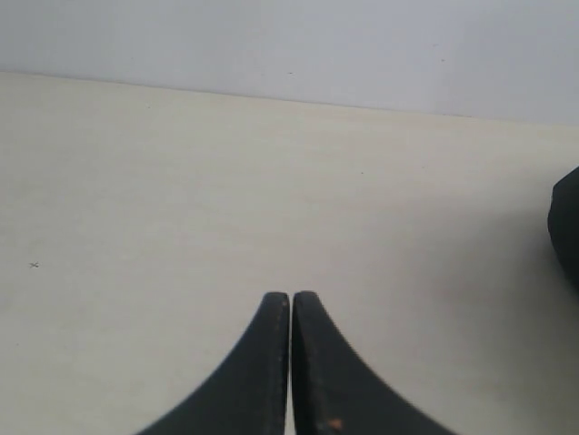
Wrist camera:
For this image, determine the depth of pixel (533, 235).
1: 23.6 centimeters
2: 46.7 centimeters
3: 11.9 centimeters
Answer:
2
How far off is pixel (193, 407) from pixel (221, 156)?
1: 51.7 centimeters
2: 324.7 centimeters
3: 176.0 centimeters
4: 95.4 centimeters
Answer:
1
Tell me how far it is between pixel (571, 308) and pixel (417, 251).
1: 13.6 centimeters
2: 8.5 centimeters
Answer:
1
